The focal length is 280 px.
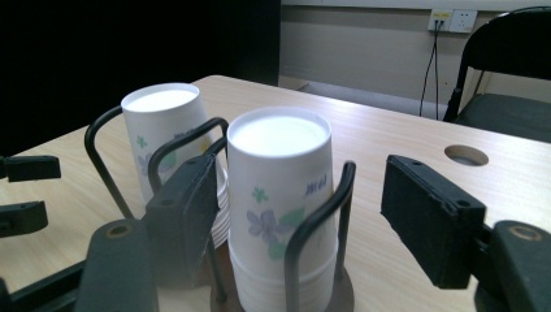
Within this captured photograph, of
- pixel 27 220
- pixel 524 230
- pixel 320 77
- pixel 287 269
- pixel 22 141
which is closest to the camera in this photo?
pixel 524 230

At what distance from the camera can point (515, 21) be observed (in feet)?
2.171

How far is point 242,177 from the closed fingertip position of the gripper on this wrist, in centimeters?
3.6

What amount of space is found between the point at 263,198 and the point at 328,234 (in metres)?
0.049

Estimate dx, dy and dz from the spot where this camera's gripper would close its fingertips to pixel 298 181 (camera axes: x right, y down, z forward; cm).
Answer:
(0.2, 0.5, 1.7)

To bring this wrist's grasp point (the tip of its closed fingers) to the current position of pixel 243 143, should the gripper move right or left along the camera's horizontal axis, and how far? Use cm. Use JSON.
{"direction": "left", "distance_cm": 2.4}

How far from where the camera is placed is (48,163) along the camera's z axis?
10.44 inches

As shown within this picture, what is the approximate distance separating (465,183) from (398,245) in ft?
0.434

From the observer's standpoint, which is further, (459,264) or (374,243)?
(374,243)

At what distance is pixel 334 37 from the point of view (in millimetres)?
1514

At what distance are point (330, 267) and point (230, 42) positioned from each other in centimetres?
119.9

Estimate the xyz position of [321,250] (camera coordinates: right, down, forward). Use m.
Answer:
(0.026, 0.053, 0.158)

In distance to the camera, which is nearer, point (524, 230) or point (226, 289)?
point (524, 230)

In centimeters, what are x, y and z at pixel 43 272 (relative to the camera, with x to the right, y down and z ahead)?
(-20.7, 10.4, 25.0)

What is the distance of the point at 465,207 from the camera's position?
66 millimetres

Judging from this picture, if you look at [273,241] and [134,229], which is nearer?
[134,229]

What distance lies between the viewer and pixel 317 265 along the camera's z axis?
0.529ft

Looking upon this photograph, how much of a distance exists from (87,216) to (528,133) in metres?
1.072

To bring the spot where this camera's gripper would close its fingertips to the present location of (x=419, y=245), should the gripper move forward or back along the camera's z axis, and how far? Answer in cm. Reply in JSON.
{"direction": "back", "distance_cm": 3.2}

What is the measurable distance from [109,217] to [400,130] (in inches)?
15.74

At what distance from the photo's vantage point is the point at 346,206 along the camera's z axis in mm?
175

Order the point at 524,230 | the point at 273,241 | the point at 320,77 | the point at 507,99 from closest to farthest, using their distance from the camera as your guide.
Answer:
the point at 524,230
the point at 273,241
the point at 507,99
the point at 320,77

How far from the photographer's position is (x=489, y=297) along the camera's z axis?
2.40 inches

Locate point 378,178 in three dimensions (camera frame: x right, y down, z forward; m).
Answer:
(0.122, 0.027, 0.333)

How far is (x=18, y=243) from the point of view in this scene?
0.280 metres

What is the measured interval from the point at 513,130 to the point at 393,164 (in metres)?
0.999

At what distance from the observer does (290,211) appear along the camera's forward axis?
0.447 feet
